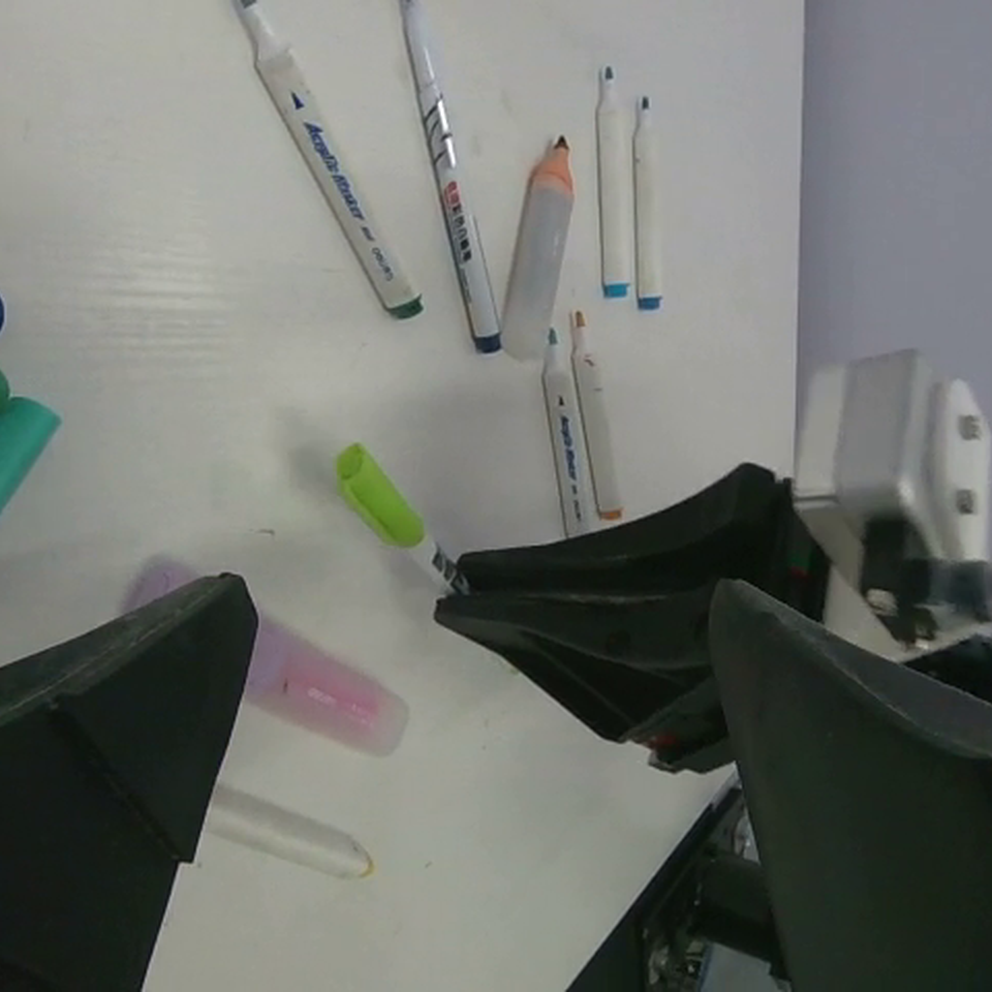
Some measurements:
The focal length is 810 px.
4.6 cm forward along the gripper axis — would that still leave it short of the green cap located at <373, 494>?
yes
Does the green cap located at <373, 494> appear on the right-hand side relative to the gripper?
no
